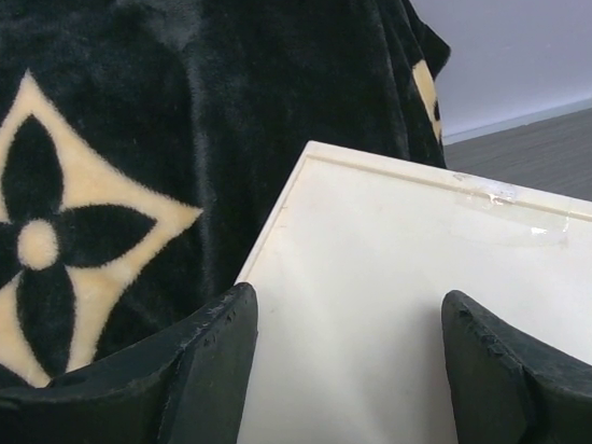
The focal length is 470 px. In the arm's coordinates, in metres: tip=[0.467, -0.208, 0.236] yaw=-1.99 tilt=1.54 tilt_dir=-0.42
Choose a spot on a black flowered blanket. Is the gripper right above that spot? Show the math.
Black flowered blanket: pixel (114, 105)
Going straight down, the gripper lands at: (345, 309)
Error right in the image ≈ -0.119 m
Error up in the image ≈ 0.122 m
Image right, in the arm's axes = (cos(yaw), sin(yaw)) = (cos(-1.99), sin(-1.99)) = (-0.407, -0.913)
Image up, in the arm's axes = (-sin(yaw), cos(yaw)) = (0.913, -0.407)
Move = error right * image right + error up * image up = -0.119 * (-0.407, -0.913) + 0.122 * (0.913, -0.407) = (0.160, 0.059) m
Target = tip + move = (0.467, -0.208) + (0.160, 0.059) = (0.627, -0.149) m
Length of the move = sqrt(0.160^2 + 0.059^2) = 0.171 m
Lined up (within 0.02 m)? 0.171 >= 0.02, so no
